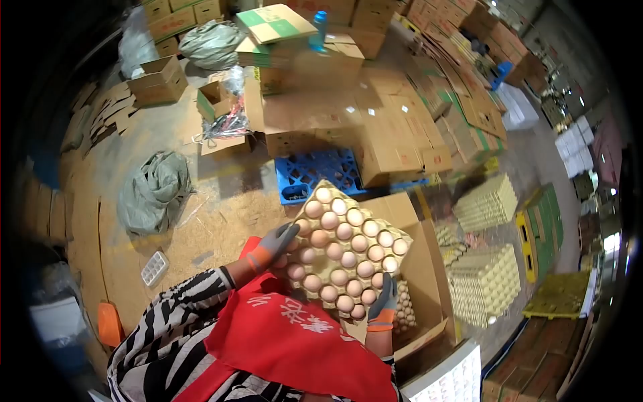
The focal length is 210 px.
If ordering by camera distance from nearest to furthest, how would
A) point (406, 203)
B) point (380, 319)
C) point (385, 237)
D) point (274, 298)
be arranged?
1. point (274, 298)
2. point (380, 319)
3. point (385, 237)
4. point (406, 203)

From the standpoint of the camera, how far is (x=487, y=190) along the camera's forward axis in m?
1.242

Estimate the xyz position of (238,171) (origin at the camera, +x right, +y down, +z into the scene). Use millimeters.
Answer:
(-646, -179, 1476)

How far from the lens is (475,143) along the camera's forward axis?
1.169 metres

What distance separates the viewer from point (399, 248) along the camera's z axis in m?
0.497

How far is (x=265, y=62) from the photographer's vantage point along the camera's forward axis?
34.80 inches

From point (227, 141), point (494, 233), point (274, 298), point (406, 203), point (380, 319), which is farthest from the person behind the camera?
point (494, 233)

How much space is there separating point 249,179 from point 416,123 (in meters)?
1.310

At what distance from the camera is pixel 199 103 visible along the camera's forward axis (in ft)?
3.741

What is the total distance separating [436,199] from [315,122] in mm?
1298

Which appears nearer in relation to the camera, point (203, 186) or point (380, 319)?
point (380, 319)

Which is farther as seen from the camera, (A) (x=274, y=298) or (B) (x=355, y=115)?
(B) (x=355, y=115)

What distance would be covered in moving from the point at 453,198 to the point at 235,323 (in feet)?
6.903

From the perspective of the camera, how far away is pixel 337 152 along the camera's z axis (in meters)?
1.527

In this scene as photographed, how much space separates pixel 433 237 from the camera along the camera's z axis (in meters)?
0.742

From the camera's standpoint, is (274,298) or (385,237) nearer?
(274,298)

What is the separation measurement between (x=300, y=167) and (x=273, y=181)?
0.228 m

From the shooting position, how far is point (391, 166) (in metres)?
1.161

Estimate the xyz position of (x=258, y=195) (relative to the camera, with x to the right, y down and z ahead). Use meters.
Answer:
(-0.462, 0.002, 1.429)

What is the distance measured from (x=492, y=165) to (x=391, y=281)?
252.9 centimetres

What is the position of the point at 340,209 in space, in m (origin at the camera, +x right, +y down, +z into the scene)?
(0.044, 0.036, 0.515)

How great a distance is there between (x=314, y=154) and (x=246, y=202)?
0.606m

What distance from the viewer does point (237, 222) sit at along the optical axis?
53.39 inches
